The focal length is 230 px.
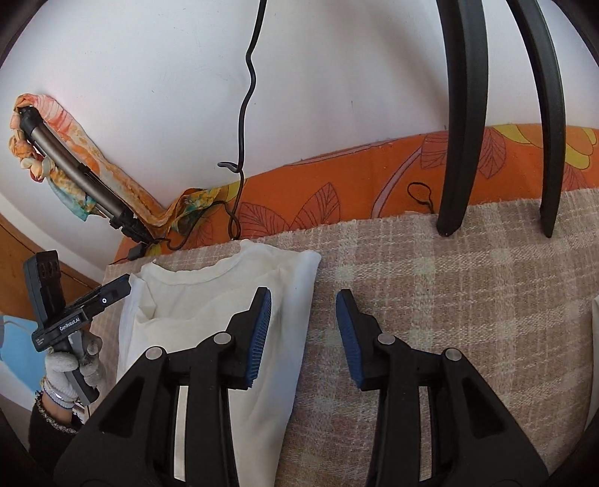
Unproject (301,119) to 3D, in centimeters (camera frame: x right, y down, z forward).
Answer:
(0.0, -9.4, 17.1)

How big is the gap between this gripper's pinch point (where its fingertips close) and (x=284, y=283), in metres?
0.016

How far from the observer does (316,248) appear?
5.81 inches

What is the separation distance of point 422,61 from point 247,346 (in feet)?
0.618

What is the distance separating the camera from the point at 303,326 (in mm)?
120

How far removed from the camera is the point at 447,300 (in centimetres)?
9.3

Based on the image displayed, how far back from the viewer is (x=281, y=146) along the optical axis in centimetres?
19.8

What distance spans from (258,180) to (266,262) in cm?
10.7

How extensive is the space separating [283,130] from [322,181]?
56mm

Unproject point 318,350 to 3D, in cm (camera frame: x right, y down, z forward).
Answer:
(0.9, 6.2, 11.4)

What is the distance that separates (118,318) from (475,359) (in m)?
0.419

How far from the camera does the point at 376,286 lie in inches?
4.58

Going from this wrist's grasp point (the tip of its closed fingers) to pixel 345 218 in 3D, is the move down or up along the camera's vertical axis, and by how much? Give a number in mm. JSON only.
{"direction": "up", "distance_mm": 49}

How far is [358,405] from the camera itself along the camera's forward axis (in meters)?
0.088

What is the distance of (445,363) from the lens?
6.0cm

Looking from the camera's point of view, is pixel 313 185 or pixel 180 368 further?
pixel 313 185

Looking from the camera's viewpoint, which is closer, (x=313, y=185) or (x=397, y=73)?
(x=397, y=73)

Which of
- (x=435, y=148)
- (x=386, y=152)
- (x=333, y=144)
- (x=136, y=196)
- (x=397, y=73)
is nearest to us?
(x=397, y=73)

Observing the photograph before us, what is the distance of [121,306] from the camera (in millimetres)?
274

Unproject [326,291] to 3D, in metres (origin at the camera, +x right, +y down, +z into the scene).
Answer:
(0.015, 0.032, 0.130)

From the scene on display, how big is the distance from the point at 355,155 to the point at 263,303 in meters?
0.138

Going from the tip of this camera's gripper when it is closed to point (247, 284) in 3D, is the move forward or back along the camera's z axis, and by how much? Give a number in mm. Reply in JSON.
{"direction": "forward", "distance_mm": 22}

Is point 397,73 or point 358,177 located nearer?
point 397,73

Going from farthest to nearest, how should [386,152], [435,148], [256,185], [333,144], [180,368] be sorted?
[256,185], [333,144], [386,152], [435,148], [180,368]

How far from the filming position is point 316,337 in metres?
0.118

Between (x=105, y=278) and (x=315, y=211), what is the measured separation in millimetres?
535

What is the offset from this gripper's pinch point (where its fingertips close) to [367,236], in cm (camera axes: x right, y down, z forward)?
(3.9, -3.6, 0.4)
